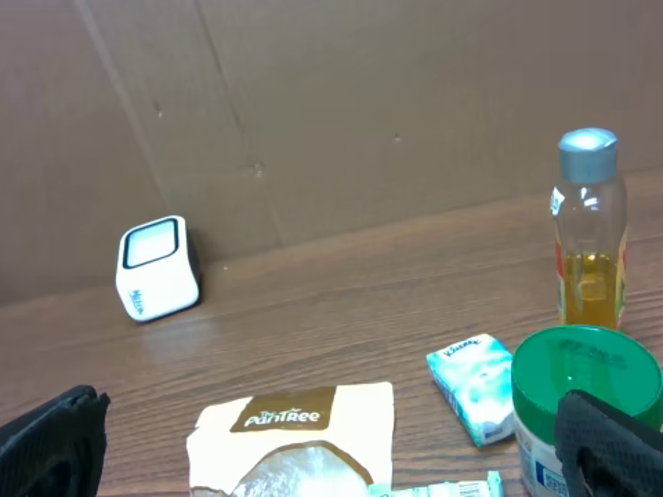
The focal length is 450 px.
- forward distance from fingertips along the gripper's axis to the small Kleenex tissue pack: 17.7 centimetres
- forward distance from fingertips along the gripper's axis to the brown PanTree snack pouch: 13.7 centimetres
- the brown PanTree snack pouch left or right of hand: left
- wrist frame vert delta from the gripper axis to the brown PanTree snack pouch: 16.3 centimetres down
